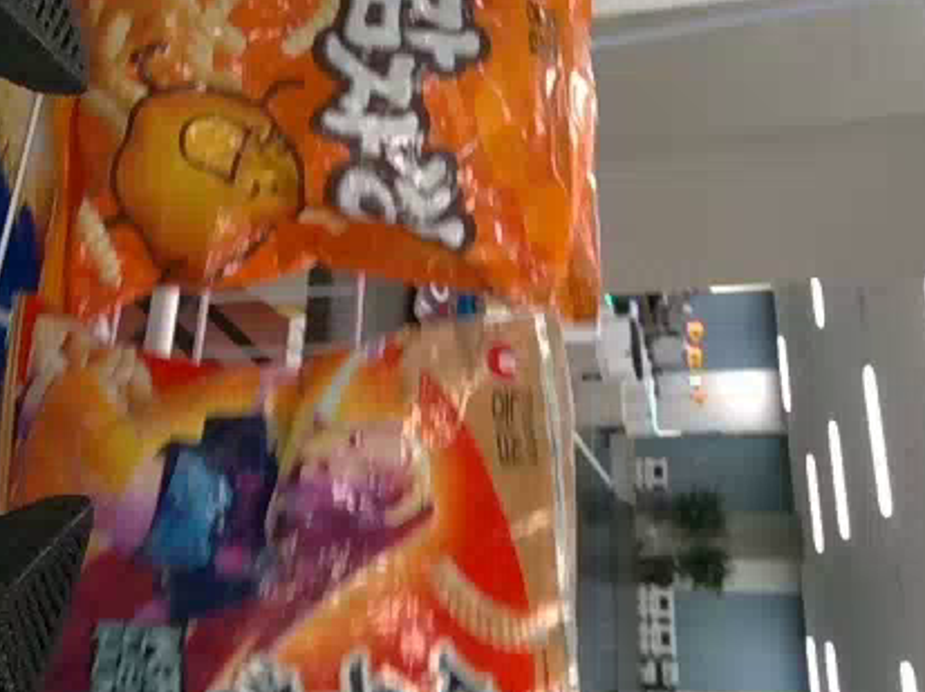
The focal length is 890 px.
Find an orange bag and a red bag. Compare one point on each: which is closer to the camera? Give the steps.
Orange bag: pixel (243, 117), depth ≈ 33.0 cm
Red bag: pixel (310, 543), depth ≈ 27.1 cm
Comparison: 27.1 < 33.0
Answer: red bag
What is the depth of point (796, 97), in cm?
151.2
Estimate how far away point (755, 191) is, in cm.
171.4
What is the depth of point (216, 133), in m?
0.327
